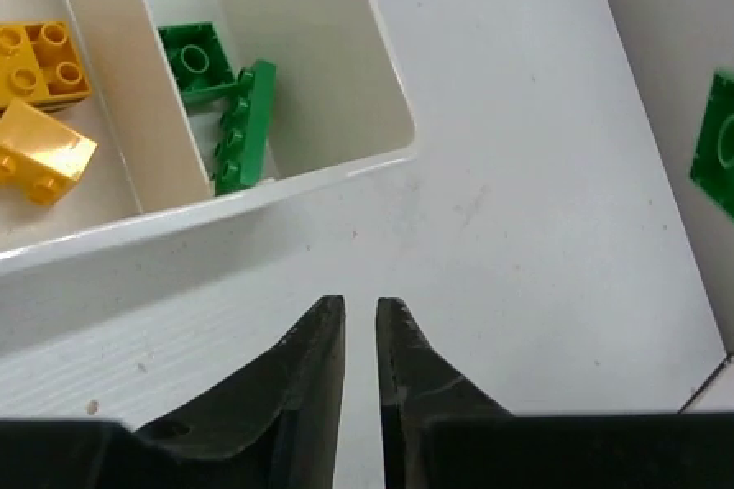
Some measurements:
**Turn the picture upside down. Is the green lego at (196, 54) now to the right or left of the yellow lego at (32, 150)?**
Left.

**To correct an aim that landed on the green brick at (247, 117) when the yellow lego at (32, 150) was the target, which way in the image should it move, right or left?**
Left.

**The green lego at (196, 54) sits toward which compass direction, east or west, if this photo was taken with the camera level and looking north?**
West.

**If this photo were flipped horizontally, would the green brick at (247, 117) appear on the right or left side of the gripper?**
Right.

